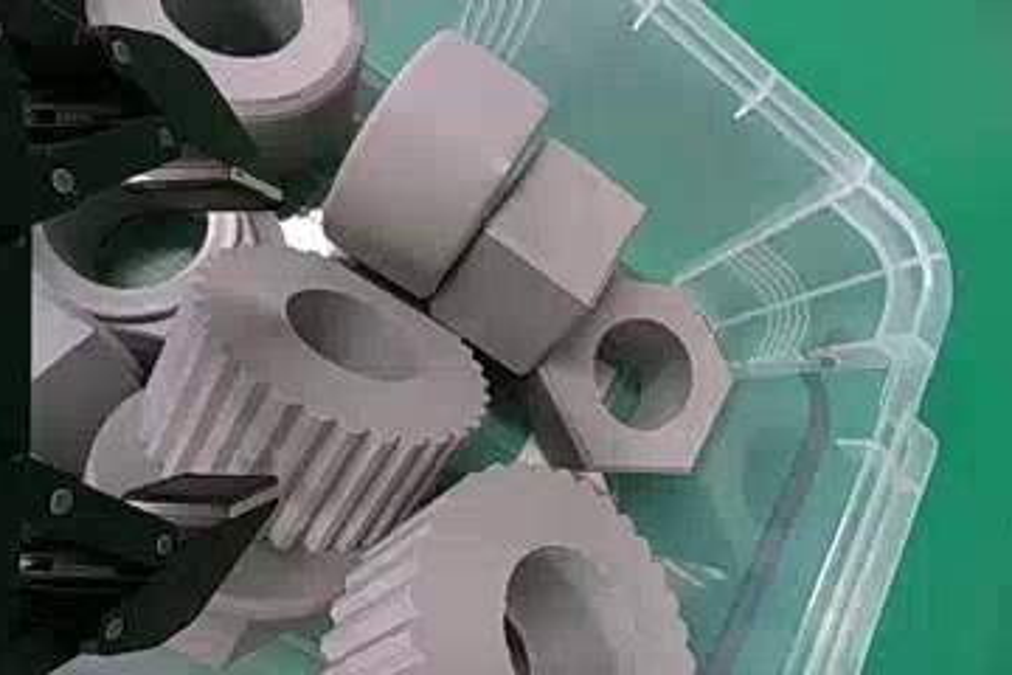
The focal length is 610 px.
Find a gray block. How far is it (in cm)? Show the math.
Location: (527, 285)
Opposite edges: (480, 347), (604, 176)
Size in pixels = √((604 − 480)² + (347 − 176)²) = 211 px
Actual size ≈ 8.3 cm
Distance = focal length × actual size ÷ size in pixels = 610 × 8.3 ÷ 211 = 24.0 cm
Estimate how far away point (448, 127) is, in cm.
20.3
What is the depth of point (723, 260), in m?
0.29
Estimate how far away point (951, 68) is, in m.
0.48
